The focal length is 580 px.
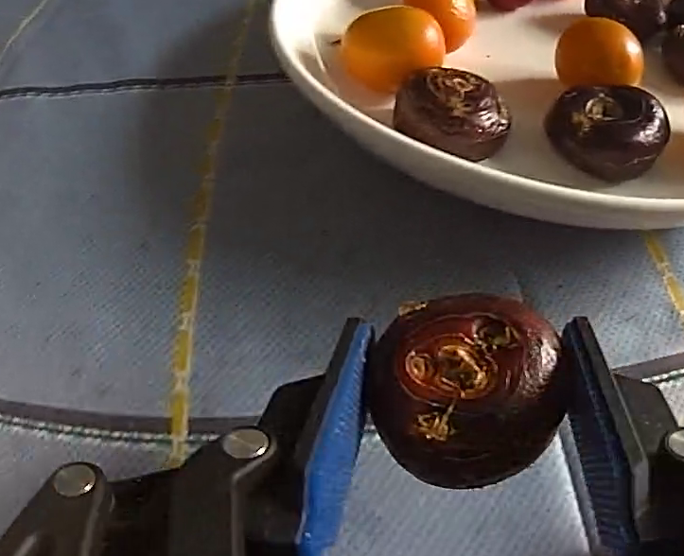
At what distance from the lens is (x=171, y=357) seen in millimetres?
170

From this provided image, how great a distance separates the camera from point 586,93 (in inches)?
7.43

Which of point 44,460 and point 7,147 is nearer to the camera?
point 44,460

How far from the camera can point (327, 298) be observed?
180 millimetres

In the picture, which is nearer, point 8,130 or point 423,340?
point 423,340

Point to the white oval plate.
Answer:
(323, 51)

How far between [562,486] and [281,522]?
91 millimetres

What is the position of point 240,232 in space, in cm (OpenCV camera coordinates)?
(-3.5, -1.5, 19.9)

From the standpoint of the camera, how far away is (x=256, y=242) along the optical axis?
19.6 cm

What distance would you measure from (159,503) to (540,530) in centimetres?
9.5

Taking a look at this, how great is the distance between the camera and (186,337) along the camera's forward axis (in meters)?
0.175

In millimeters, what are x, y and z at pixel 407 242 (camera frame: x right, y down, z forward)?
(22, -12, 192)

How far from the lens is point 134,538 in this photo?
7.6cm

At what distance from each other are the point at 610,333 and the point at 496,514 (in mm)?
68

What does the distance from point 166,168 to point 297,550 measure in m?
0.179

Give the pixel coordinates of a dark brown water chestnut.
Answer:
(464,402)

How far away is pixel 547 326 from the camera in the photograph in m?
0.113

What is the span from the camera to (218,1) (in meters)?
0.309

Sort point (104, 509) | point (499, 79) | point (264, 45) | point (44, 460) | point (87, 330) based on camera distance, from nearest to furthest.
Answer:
1. point (104, 509)
2. point (44, 460)
3. point (87, 330)
4. point (499, 79)
5. point (264, 45)
